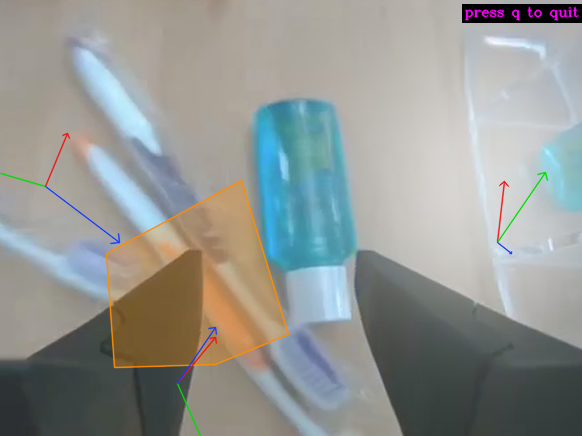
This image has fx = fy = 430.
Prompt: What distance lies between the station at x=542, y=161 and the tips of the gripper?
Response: 0.162 m

